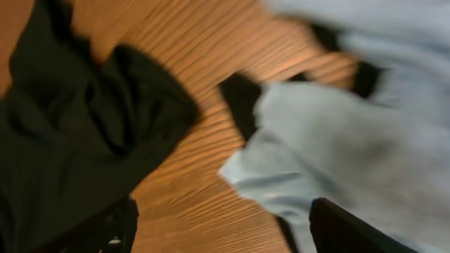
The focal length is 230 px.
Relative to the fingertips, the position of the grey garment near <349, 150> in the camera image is higher.
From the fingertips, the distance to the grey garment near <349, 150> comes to 10.7 centimetres.
